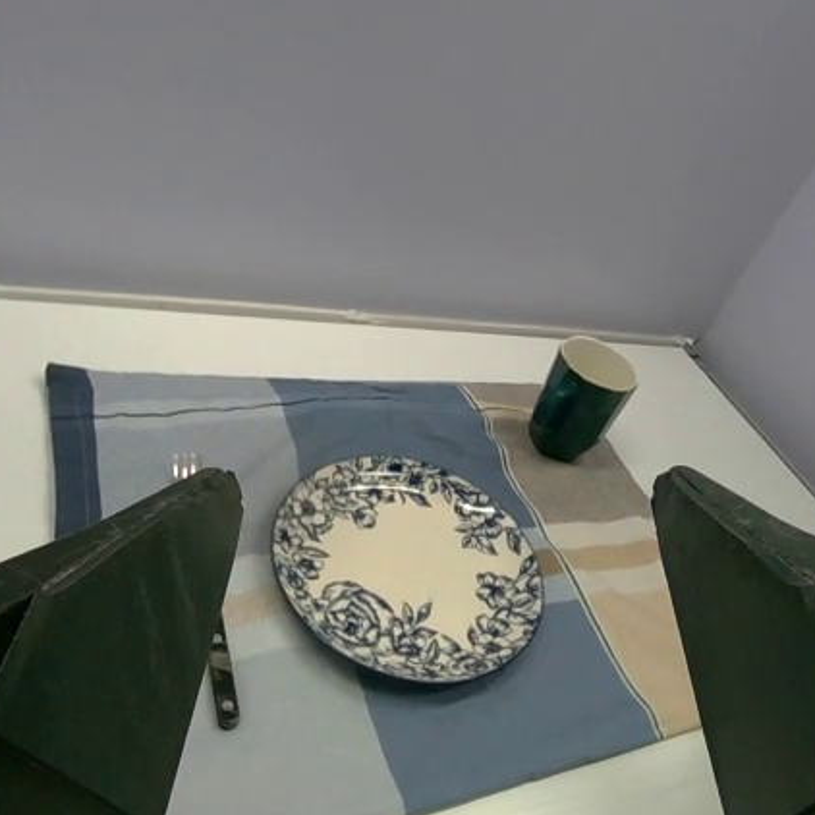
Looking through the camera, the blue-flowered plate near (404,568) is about 23.0 inches away.
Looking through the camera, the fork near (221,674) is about 18.4 inches away.
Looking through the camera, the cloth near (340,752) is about 18.1 inches away.
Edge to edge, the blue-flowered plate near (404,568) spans 8.4 inches.
